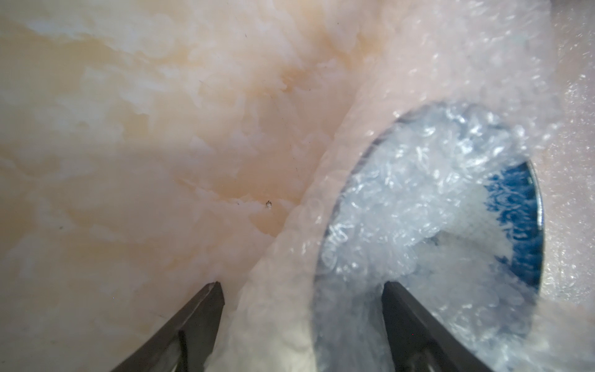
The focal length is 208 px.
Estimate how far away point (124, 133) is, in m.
0.084
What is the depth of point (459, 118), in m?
0.078
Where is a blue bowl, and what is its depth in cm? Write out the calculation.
Position in the image: (521, 210)
Endpoints: (505, 170), (537, 289)
Apparent size = sqrt((537 - 505)^2 + (289 - 170)^2) = 123 px
Real size ≈ 5.3 cm
Distance from the camera = focal length * real size / apparent size = 208 * 5.3 / 123 = 9.0 cm
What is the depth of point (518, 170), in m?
0.088
